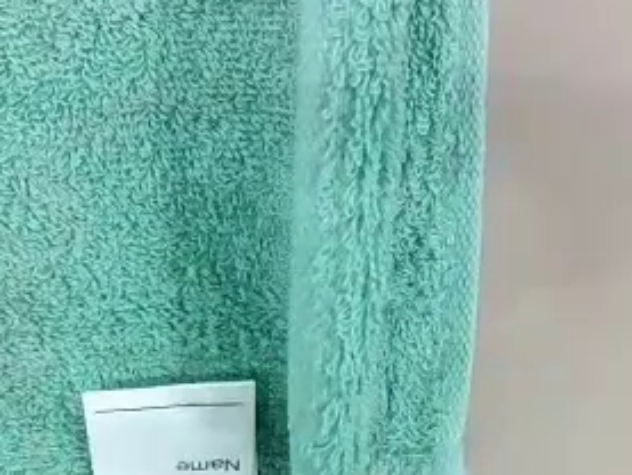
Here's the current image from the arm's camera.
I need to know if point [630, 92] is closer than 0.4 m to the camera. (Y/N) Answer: Y
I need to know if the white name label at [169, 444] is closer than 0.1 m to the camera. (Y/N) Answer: N
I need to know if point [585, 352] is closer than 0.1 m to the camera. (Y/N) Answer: N
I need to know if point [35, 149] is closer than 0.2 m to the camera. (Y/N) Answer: Y
